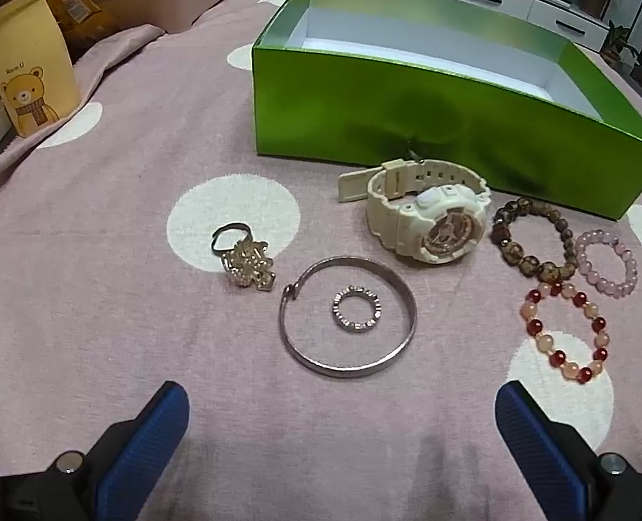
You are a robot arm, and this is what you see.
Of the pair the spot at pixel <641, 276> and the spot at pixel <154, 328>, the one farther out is the spot at pixel <641, 276>.
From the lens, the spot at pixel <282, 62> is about 176 mm away.
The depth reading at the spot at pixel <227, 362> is 153 mm.
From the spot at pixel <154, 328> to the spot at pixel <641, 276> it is 307 mm.
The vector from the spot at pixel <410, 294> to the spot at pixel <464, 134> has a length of 101 mm.
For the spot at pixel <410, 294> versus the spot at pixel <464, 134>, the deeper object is the spot at pixel <464, 134>.
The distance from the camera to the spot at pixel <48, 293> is 162 mm.
